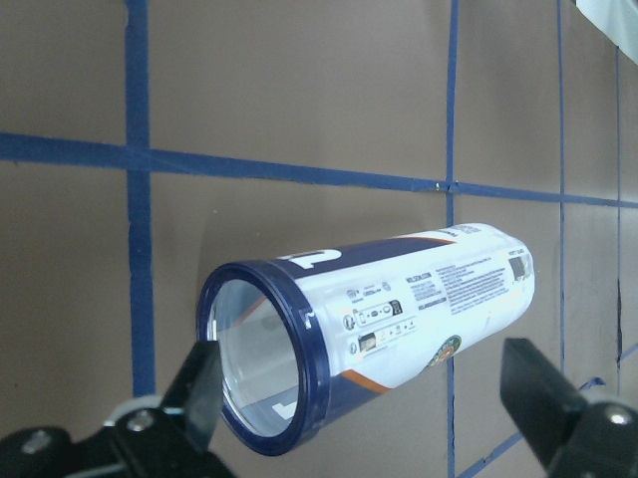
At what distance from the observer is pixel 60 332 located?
17.3 centimetres

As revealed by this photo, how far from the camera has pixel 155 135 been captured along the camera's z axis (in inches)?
7.84

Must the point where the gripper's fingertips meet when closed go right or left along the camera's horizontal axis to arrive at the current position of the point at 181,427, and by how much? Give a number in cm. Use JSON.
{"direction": "left", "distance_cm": 4.5}

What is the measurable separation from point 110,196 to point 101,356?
0.063m

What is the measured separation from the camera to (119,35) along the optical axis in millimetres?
189

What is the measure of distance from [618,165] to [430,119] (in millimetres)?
496

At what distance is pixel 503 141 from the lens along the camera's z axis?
42.8 cm

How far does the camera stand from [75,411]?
0.176 m

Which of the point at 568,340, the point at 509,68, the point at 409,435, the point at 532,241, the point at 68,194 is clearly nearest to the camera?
the point at 68,194

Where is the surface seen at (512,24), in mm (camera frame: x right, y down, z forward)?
(176, -202, 440)

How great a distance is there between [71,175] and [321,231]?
0.433 feet

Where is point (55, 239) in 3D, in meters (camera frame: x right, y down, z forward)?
(-0.101, 0.001, 0.172)

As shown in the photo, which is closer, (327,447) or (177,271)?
(177,271)

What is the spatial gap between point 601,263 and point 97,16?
0.658 metres

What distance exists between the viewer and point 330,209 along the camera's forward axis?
0.891 feet

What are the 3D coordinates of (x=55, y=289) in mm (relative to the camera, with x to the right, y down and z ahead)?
(-101, 19, 172)

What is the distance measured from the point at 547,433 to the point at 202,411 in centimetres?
8.8

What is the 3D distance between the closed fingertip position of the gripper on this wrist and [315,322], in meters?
0.021

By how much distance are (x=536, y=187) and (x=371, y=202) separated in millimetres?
265

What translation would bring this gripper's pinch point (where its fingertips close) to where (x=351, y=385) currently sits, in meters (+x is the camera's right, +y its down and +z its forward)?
(-0.002, 0.018, 0.020)

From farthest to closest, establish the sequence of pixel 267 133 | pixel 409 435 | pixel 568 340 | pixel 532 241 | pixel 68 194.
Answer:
pixel 568 340 → pixel 532 241 → pixel 409 435 → pixel 267 133 → pixel 68 194

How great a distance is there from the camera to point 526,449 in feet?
1.526

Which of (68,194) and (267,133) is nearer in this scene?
(68,194)

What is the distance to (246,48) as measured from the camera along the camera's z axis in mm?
232

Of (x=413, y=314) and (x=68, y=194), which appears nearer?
(x=68, y=194)

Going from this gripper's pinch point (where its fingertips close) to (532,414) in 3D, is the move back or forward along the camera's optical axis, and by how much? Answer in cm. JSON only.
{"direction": "back", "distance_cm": 3.7}

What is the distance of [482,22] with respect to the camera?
0.401 m
